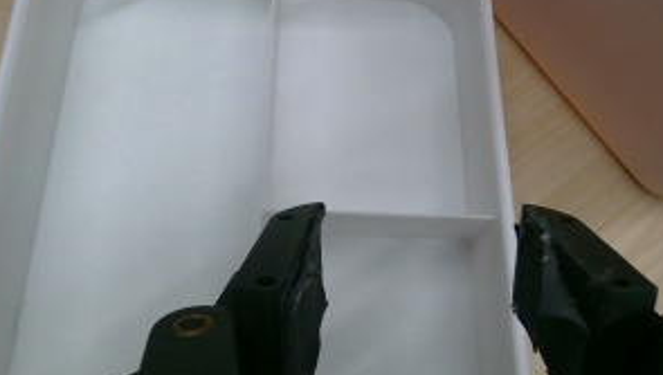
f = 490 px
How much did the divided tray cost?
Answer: I can't tell the tray's price from a photo.
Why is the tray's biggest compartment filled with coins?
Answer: There are no coins in it; the part of that compartment in view is empty.
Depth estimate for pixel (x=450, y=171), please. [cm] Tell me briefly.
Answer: Depth: 18.7 cm.
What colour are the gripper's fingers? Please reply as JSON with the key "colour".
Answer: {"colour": "black"}
